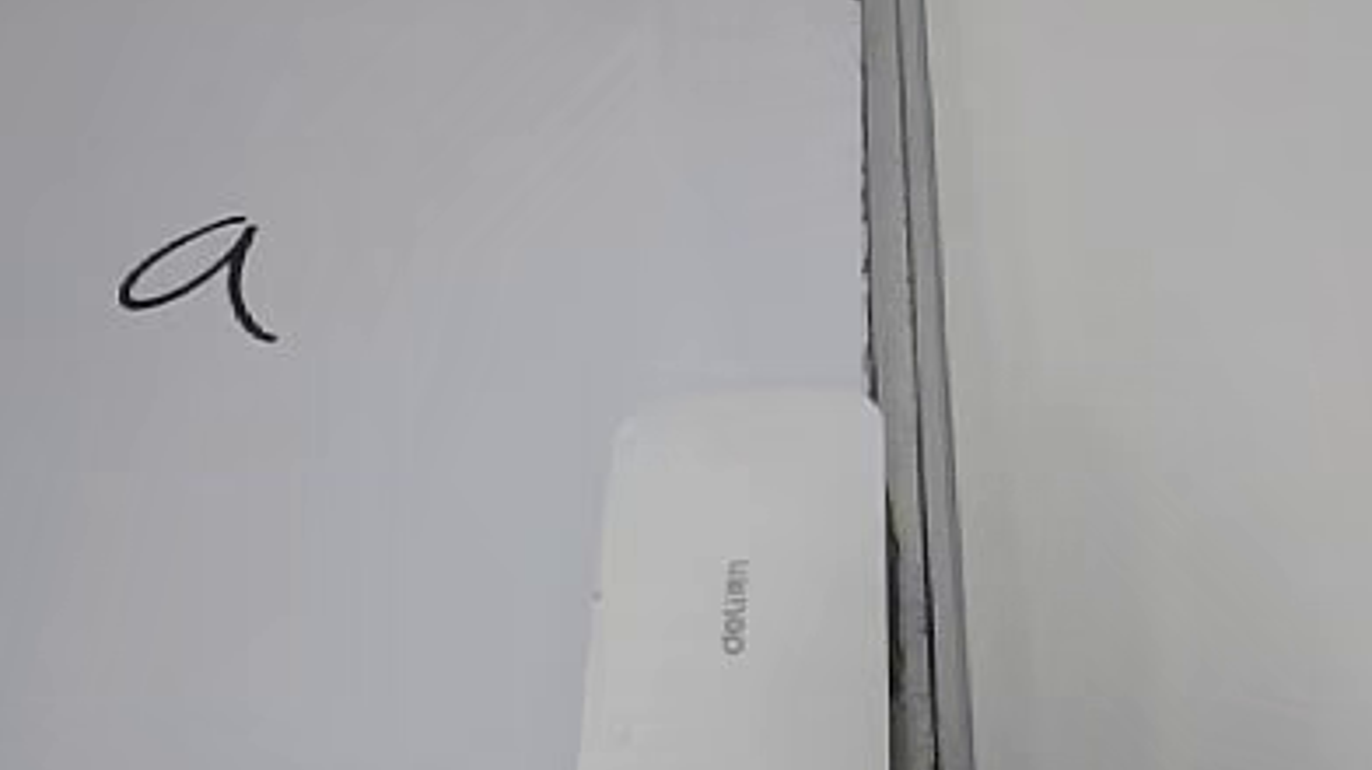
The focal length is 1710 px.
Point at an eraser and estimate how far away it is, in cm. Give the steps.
Location: (740, 666)
Endpoints: (586, 675), (887, 675)
Span in the image = 887 - 586 = 301 px
Real span ≈ 6.2 cm
Distance = focal length · real span / span in the image = 1710 · 6.2 / 301 = 35.2 cm
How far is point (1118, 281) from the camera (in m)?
0.442
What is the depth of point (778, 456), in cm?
38.5
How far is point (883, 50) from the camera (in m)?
0.495
